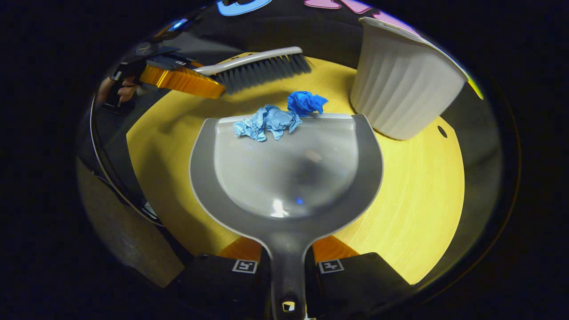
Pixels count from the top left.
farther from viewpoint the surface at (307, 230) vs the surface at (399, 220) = the surface at (399, 220)
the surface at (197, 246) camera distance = 15 centimeters
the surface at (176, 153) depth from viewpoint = 22 centimeters
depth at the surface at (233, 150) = 17 centimeters
